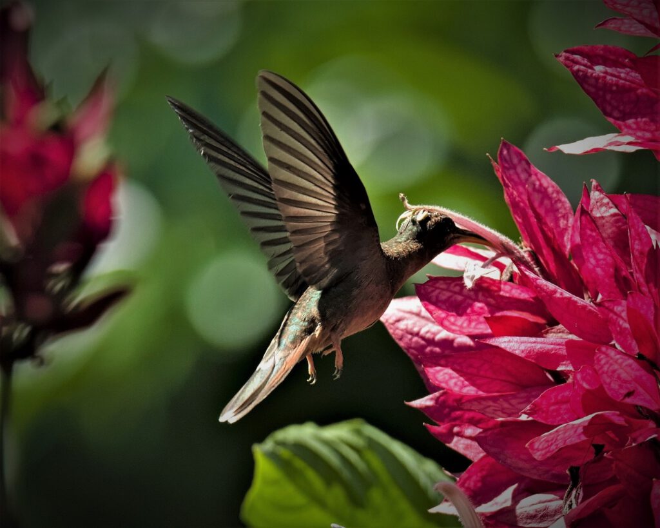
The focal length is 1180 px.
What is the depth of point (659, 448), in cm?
25.7
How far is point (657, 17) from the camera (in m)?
0.251
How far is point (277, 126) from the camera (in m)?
0.285
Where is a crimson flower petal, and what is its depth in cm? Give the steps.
Location: (538, 213)
Edges: (502, 140), (576, 292)
Span in the image = sqrt((576 - 502)^2 + (292 - 140)^2) = 169 px
Real span ≈ 4.0 cm
Depth = focal length * real span / span in the image = 1180 * 4.0 / 169 = 27.9 cm
